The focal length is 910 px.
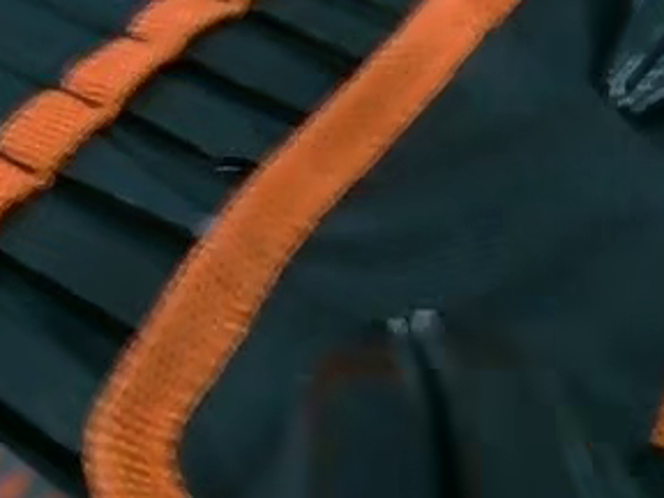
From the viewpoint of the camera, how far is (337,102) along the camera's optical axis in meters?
0.127

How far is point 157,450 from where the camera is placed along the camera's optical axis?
9.3 centimetres

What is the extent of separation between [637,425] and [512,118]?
0.047m

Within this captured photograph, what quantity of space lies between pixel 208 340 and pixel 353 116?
0.040 m

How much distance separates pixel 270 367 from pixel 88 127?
0.050 metres

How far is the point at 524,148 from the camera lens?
124 mm

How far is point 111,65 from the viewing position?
139 millimetres

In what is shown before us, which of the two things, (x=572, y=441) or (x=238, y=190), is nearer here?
(x=572, y=441)

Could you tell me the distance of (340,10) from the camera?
15.3 cm

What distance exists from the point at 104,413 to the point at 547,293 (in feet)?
0.172

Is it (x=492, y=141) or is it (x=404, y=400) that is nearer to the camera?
(x=404, y=400)

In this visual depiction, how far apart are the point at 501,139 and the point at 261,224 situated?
0.036 meters

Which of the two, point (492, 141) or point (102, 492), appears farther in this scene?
point (492, 141)

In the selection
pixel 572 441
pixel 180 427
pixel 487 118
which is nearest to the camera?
pixel 572 441

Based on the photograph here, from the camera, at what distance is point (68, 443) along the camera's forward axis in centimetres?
9.4

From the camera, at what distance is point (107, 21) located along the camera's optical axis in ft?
0.481

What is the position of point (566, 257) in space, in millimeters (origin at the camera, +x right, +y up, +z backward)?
(29, -1, -112)

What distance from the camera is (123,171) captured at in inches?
4.93

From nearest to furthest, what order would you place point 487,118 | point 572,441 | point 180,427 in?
1. point 572,441
2. point 180,427
3. point 487,118

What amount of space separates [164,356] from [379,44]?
63 millimetres

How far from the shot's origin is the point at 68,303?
107mm

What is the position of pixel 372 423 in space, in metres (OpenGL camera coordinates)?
(0.003, -0.014, -0.072)

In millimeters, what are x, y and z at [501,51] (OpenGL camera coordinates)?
(25, 29, -136)
